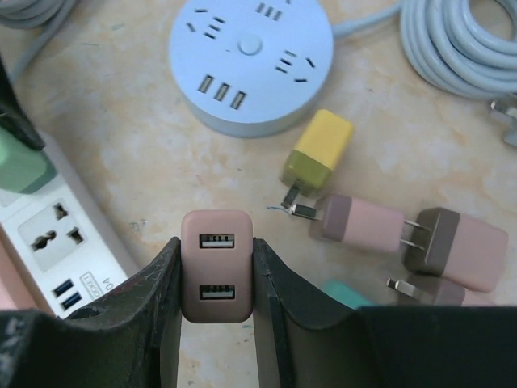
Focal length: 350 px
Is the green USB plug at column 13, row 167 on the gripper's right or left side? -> I'd say left.
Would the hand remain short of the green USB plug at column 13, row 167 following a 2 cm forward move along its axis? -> Yes.
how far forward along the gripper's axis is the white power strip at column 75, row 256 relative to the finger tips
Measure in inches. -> Around 1.2 in to go.
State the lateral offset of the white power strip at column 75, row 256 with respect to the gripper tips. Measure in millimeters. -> Should be 92 mm to the left.
